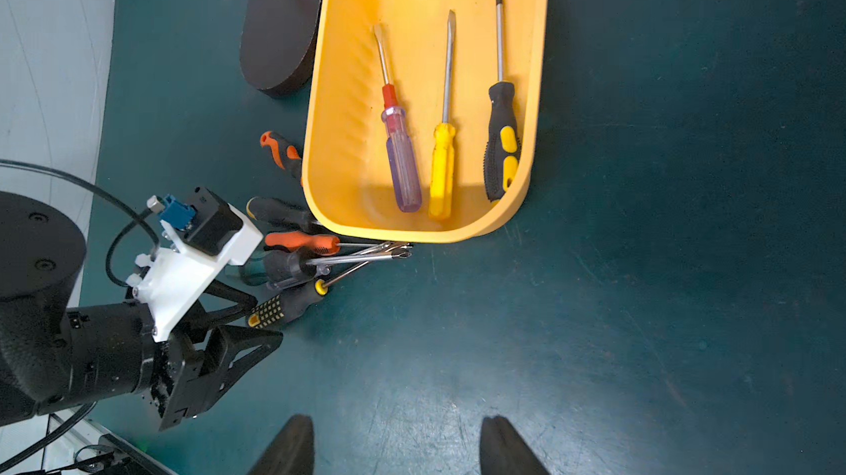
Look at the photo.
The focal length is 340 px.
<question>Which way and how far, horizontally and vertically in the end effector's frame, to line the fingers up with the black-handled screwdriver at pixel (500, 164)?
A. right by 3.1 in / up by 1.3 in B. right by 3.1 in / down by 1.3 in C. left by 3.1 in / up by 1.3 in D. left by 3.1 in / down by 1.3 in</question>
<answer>A.</answer>
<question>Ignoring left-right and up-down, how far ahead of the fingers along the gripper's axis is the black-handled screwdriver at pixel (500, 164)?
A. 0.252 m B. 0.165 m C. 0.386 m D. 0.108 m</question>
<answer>B.</answer>
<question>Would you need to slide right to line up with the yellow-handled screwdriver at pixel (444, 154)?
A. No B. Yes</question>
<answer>B.</answer>
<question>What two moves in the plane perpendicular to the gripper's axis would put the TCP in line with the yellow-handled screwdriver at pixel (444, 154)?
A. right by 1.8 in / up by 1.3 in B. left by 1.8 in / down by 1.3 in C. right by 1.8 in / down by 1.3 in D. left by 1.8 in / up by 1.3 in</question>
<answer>A.</answer>
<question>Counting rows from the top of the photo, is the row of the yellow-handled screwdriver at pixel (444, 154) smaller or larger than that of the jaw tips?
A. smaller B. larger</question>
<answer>A.</answer>
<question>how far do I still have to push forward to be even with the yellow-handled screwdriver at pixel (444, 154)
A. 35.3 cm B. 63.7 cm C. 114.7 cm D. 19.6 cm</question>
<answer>D.</answer>
